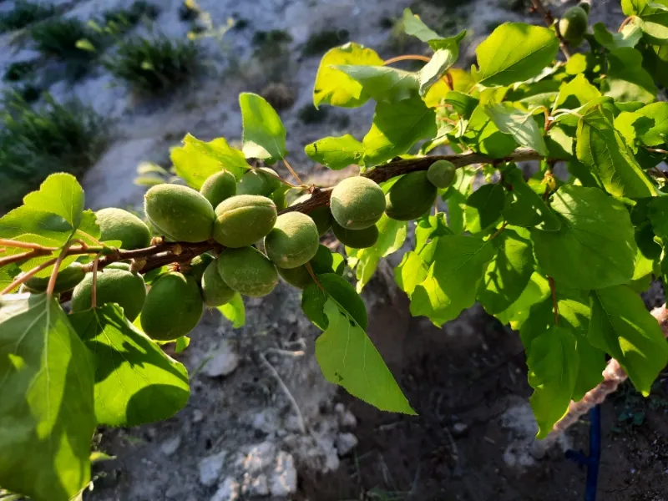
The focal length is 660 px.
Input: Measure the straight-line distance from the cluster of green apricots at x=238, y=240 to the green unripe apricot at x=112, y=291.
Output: 6 cm
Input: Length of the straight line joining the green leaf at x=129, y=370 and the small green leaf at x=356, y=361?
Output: 10 cm
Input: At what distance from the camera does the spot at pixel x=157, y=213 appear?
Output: 28 cm
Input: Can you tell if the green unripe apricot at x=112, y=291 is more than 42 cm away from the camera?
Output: nope
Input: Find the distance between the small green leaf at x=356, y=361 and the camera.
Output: 28 cm
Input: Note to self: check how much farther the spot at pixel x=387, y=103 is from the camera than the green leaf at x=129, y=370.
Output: 5 cm
